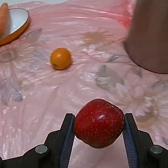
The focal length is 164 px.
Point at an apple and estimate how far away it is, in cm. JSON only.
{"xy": [99, 123], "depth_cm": 10.0}
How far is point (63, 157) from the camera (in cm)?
7.6
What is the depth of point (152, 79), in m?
0.291
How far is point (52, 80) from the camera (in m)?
0.279
